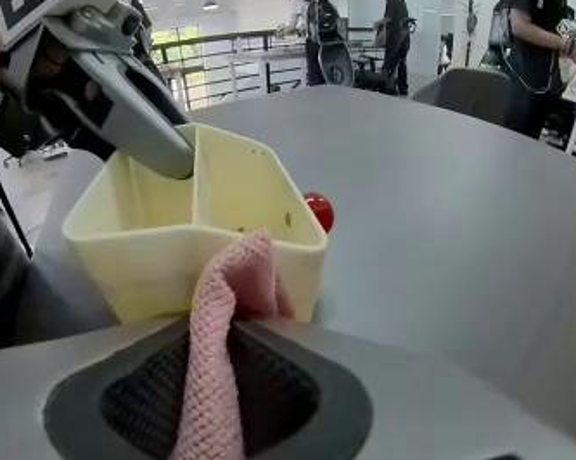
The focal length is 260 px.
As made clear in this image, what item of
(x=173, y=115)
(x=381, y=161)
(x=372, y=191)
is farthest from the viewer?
(x=381, y=161)

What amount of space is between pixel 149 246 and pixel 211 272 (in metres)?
0.026

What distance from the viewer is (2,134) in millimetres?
108

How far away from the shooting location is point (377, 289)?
19.4 cm

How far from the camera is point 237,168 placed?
0.167 metres

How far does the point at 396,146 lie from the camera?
1.299ft

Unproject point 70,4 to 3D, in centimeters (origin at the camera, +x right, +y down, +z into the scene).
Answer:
(-10.8, -11.6, 7.1)

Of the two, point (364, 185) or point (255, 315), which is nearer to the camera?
point (255, 315)

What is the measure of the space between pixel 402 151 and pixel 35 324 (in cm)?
47.0

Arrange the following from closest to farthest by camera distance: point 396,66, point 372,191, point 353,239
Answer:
1. point 353,239
2. point 372,191
3. point 396,66

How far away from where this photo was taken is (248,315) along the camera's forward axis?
0.351 feet

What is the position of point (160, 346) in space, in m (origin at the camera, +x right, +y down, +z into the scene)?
(-0.038, 0.039, 0.074)

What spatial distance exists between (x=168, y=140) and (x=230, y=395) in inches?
4.96

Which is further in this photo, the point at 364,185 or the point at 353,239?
the point at 364,185

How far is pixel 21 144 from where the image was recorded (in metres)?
0.120

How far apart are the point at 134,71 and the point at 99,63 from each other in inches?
2.05

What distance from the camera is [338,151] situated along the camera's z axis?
380 millimetres

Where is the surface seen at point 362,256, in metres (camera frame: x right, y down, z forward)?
(0.060, 0.022, 0.218)

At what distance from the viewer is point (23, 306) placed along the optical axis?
0.141 metres

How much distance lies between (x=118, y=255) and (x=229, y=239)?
40 mm

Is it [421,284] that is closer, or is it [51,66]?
[51,66]

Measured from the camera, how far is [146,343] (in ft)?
0.243

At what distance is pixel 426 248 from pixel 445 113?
19.34 inches
